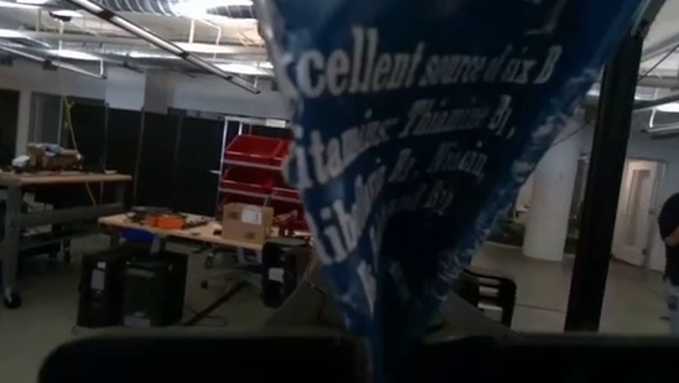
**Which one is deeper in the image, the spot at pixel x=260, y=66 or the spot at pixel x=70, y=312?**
spot at pixel x=260, y=66

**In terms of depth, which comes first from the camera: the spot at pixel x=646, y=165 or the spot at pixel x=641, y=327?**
spot at pixel x=641, y=327

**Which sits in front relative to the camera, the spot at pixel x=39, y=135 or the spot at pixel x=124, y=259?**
spot at pixel x=124, y=259

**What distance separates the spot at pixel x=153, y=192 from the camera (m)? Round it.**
4.5

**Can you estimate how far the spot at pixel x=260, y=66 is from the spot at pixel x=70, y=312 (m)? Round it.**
3.4

